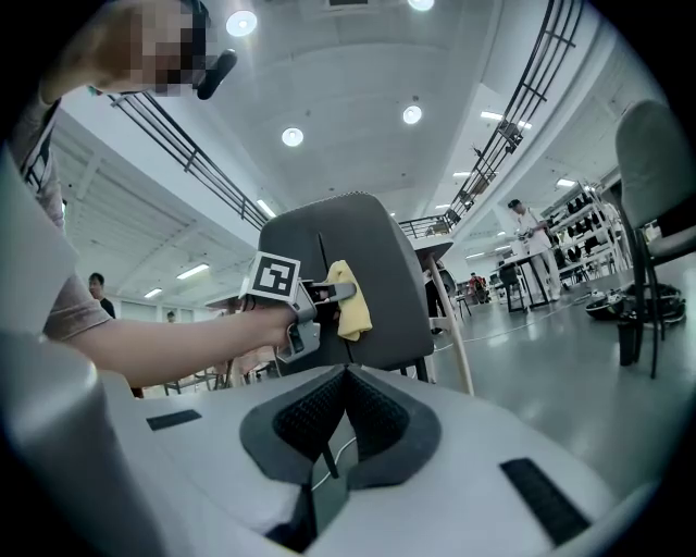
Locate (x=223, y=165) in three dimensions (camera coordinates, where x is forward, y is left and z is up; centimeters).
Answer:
(306.7, 310.8, 298.2)

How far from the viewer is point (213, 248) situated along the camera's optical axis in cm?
320.9

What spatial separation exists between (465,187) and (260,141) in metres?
6.93

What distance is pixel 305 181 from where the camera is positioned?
228.48 inches

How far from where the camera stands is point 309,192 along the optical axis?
645.6cm

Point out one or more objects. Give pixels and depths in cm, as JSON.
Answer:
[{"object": "cloth", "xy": [350, 300], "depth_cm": 33.1}]

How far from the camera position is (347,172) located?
5.88 meters

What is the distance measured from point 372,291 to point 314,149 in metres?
6.23

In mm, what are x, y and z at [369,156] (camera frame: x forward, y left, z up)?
(5277, -888, 4806)

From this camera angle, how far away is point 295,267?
25.3 centimetres

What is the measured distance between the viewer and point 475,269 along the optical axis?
22.585 ft

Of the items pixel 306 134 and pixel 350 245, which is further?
pixel 306 134

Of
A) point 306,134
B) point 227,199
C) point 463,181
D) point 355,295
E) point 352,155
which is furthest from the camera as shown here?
point 463,181

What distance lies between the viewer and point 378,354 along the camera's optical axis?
35.3 centimetres

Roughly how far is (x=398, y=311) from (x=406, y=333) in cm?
5.4

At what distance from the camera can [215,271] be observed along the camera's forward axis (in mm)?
4214

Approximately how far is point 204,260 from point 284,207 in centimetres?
385.5

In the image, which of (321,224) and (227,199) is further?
(227,199)
